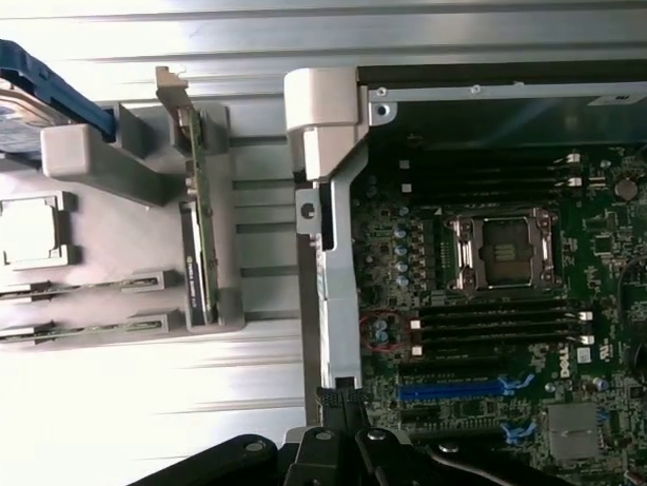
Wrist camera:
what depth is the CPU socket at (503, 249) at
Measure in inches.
14.3
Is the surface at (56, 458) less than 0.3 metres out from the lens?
No
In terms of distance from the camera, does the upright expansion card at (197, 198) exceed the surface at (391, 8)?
No
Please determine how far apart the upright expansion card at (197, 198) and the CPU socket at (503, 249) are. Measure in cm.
25.9
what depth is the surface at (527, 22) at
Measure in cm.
39.6
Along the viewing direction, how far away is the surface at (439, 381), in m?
0.359
